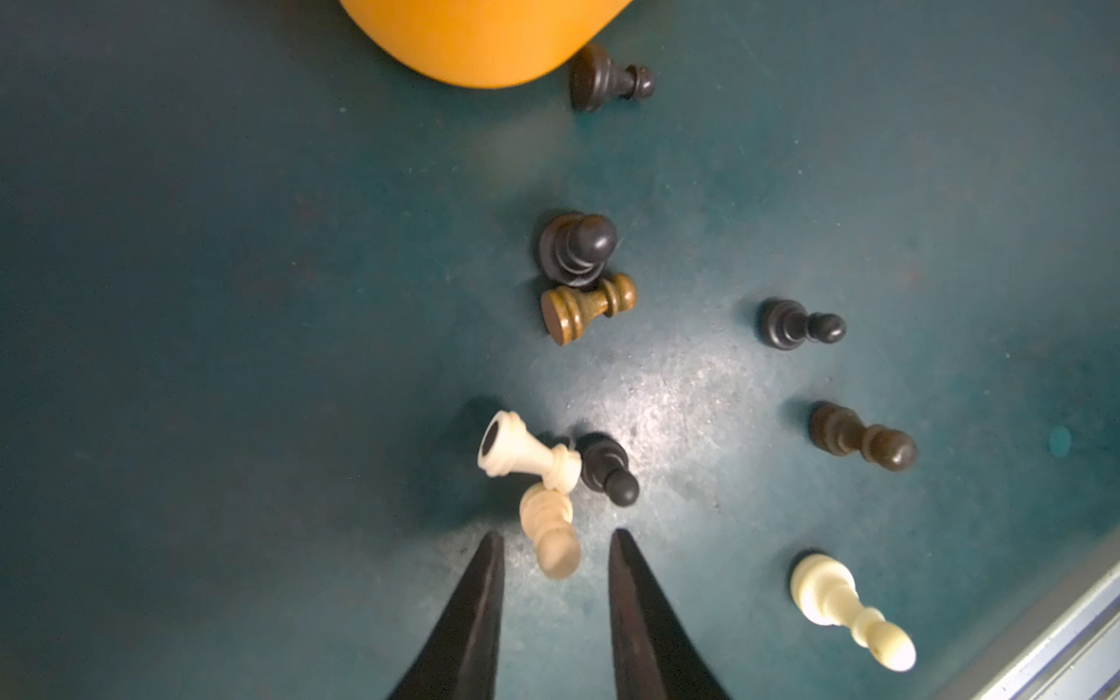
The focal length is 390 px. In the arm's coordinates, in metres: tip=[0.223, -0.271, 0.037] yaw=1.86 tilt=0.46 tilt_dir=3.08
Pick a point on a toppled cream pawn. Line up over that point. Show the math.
Toppled cream pawn: pixel (549, 532)
Where the gripper would land: (554, 557)
Gap right in the picture ~ -0.001 m
Gap up in the picture ~ 0.003 m
Picture right, in the arm's axes = (cos(yaw), sin(yaw)) = (cos(1.86), sin(1.86)) = (-0.285, 0.958)
Picture up, in the arm's axes = (-sin(yaw), cos(yaw)) = (-0.958, -0.285)
Move = gap right * picture right + gap up * picture up = -0.001 * (-0.285, 0.958) + 0.003 * (-0.958, -0.285) = (-0.003, -0.002) m
Target = tip + move = (0.223, -0.271) + (-0.003, -0.002) = (0.220, -0.273) m
Length of the move = sqrt((-0.003)**2 + (-0.002)**2) = 0.004 m
Already lined up (within 0.02 m)? 0.004 < 0.02, so yes
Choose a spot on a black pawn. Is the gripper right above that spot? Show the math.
Black pawn: pixel (608, 470)
Where the gripper would land: (554, 557)
Gap right in the picture ~ 0.018 m
Gap up in the picture ~ 0.015 m
Picture right, in the arm's axes = (cos(yaw), sin(yaw)) = (cos(1.86), sin(1.86)) = (-0.285, 0.958)
Picture up, in the arm's axes = (-sin(yaw), cos(yaw)) = (-0.958, -0.285)
Move = gap right * picture right + gap up * picture up = 0.018 * (-0.285, 0.958) + 0.015 * (-0.958, -0.285) = (-0.019, 0.013) m
Target = tip + move = (0.223, -0.271) + (-0.019, 0.013) = (0.204, -0.258) m
Length of the move = sqrt((-0.019)**2 + 0.013**2) = 0.023 m
Lined up (within 0.02 m)? 0.023 >= 0.02, so no
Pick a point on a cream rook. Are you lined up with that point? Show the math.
Cream rook: pixel (524, 451)
Where the gripper would land: (554, 557)
Gap right in the picture ~ -0.006 m
Gap up in the picture ~ 0.022 m
Picture right, in the arm's axes = (cos(yaw), sin(yaw)) = (cos(1.86), sin(1.86)) = (-0.285, 0.958)
Picture up, in the arm's axes = (-sin(yaw), cos(yaw)) = (-0.958, -0.285)
Move = gap right * picture right + gap up * picture up = -0.006 * (-0.285, 0.958) + 0.022 * (-0.958, -0.285) = (-0.019, -0.012) m
Target = tip + move = (0.223, -0.271) + (-0.019, -0.012) = (0.204, -0.283) m
Length of the move = sqrt((-0.019)**2 + (-0.012)**2) = 0.022 m
Lined up (within 0.02 m)? 0.022 >= 0.02, so no
